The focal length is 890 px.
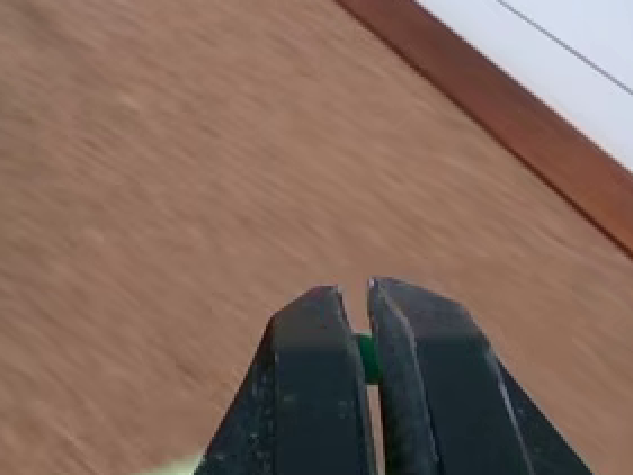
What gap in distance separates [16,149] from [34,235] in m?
0.03

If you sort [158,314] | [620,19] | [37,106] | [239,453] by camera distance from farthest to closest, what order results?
[620,19], [37,106], [158,314], [239,453]

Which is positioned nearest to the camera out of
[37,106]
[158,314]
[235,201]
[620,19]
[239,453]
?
[239,453]

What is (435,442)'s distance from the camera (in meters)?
0.07

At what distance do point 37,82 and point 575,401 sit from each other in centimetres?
15.8

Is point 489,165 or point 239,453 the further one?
point 489,165

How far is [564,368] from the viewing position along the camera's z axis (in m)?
0.18

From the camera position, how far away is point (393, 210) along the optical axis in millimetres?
208

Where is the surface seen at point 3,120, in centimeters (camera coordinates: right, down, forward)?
(-8.1, -3.0, 22.7)

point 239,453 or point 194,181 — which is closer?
point 239,453

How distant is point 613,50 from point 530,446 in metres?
0.22

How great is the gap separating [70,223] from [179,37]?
72mm

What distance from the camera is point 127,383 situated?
0.587 feet

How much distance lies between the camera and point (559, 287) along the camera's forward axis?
7.67 inches

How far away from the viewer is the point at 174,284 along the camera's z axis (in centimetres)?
19.4

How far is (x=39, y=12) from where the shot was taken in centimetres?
25.7

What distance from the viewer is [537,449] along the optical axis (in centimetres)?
7.1

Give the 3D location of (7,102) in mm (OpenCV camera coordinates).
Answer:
(-82, -36, 232)

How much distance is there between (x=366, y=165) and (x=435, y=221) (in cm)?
2.3

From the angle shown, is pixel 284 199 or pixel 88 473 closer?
pixel 88 473

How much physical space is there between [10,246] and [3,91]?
5.6 centimetres

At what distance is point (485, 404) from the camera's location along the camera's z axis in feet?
0.24

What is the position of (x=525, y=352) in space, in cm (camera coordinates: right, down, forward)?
(4.3, 2.4, 18.5)
